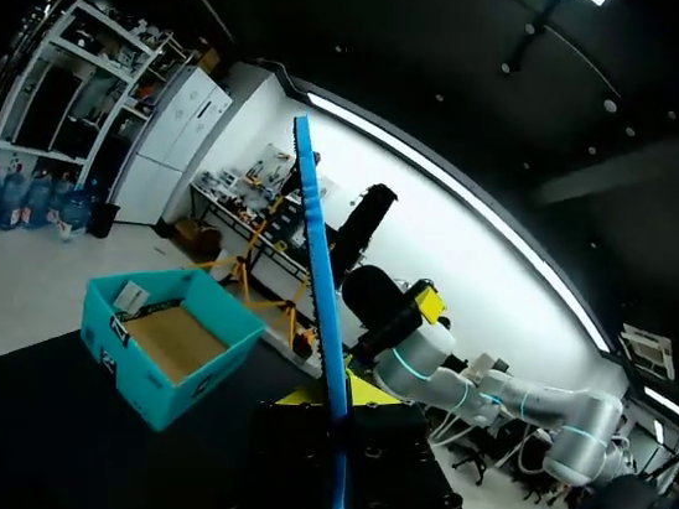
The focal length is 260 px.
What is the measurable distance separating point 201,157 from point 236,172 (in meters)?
0.659

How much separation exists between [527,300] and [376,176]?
271.2 centimetres

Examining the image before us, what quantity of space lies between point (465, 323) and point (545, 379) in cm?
198.5

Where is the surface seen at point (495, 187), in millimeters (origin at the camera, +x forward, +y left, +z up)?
(2673, -1848, 840)

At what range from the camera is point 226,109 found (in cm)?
273.6

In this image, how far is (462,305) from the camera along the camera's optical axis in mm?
3065

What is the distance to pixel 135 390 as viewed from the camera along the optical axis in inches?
12.36

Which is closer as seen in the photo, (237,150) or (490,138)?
(490,138)

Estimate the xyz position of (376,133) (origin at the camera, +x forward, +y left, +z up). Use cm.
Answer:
(282.4, -42.0, 143.3)

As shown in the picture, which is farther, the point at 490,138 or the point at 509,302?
the point at 509,302

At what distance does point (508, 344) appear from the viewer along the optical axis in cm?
296.7

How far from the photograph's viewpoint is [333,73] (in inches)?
114.51

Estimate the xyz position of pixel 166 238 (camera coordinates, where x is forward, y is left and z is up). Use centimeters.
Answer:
(283.2, 221.3, 25.2)

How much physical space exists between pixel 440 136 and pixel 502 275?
1961 mm

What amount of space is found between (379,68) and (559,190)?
8.351 ft

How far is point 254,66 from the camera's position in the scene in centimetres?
280.6

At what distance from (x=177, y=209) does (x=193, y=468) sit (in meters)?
3.410

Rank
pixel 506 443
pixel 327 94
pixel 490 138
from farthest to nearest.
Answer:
pixel 327 94 > pixel 490 138 > pixel 506 443

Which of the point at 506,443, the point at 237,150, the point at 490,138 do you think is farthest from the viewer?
the point at 237,150

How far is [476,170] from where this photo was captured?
270.4cm

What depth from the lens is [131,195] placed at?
2.171 meters

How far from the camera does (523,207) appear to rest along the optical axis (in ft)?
8.570

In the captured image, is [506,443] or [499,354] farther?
[499,354]
